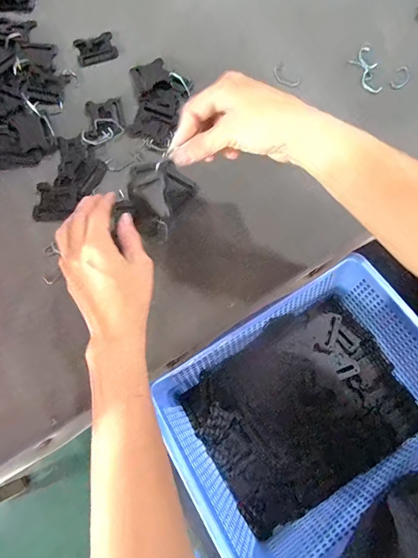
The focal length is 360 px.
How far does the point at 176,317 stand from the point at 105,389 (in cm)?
11.4

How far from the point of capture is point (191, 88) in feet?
1.46

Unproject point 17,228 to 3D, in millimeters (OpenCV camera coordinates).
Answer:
(-209, -55, 399)

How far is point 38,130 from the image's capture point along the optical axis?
16.88 inches

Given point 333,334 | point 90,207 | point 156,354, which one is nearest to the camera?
point 90,207

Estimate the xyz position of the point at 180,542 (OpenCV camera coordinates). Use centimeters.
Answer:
(-2.1, 19.3, 26.8)

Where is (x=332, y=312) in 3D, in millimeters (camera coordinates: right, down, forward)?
(164, 44, 484)

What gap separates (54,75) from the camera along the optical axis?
46.3 cm

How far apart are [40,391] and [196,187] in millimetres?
261

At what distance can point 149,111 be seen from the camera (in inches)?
17.02

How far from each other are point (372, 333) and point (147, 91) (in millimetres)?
415

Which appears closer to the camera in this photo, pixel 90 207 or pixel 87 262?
pixel 87 262

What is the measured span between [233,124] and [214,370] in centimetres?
28.2

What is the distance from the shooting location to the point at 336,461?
431mm

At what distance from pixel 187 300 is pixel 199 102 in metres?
0.18

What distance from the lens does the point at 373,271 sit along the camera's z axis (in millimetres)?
432

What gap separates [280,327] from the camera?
47.1cm

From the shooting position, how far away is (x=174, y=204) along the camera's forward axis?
400 millimetres

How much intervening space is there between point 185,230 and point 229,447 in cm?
26.1

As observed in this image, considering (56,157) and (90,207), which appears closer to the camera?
(90,207)

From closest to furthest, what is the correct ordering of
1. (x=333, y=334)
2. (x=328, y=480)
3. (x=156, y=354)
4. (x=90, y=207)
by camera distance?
(x=90, y=207), (x=156, y=354), (x=328, y=480), (x=333, y=334)

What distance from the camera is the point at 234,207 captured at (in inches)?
15.66

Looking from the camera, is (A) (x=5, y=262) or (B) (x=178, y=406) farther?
(B) (x=178, y=406)
